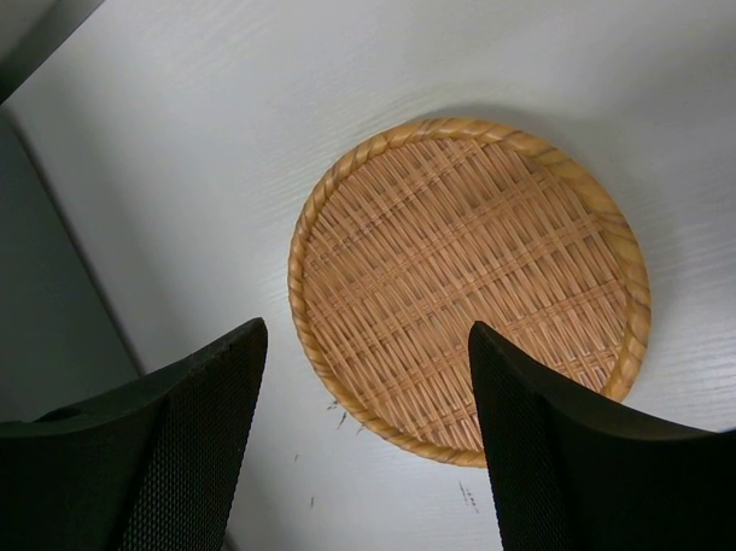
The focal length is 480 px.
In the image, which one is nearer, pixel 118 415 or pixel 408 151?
pixel 118 415

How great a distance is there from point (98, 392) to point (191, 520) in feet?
0.880

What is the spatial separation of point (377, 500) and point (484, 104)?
0.252 m

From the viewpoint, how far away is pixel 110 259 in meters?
0.347

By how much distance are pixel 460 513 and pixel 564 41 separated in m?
0.262

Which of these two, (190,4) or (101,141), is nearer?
(190,4)

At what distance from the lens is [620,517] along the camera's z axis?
0.186ft

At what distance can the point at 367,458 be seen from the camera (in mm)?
305

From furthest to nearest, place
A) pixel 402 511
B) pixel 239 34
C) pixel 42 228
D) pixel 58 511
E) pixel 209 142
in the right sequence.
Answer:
pixel 42 228, pixel 402 511, pixel 209 142, pixel 239 34, pixel 58 511

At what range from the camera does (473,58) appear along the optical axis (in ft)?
0.684

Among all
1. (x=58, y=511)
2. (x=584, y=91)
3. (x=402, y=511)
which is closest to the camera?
(x=58, y=511)

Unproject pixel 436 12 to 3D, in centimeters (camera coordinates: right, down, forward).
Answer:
(3.1, -11.9, 20.9)

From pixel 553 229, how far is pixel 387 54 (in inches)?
4.45

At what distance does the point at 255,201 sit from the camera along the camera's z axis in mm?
280

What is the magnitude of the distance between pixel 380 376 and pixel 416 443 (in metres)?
0.041

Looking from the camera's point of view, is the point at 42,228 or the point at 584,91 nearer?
the point at 584,91

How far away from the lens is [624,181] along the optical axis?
0.197 meters

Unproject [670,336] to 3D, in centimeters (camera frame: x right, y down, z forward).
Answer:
(13.6, 2.8, 20.7)

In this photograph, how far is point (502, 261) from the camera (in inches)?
8.53

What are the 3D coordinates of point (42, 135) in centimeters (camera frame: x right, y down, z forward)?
(-23.0, -9.9, 33.8)

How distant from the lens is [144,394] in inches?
3.48

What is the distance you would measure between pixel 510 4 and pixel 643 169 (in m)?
0.090

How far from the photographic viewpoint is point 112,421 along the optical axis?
0.238ft
